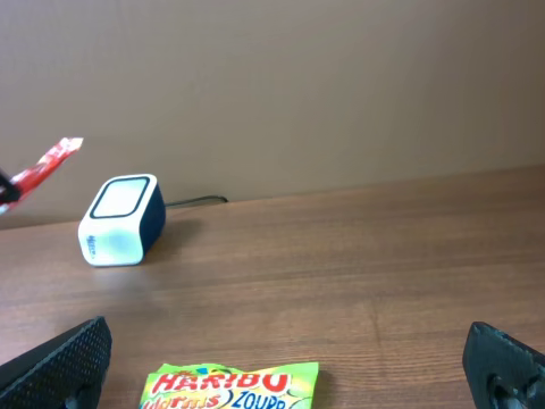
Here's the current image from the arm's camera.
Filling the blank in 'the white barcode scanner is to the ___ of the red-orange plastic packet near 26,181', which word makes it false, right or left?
left
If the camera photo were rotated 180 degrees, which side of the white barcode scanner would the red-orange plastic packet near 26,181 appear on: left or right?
right
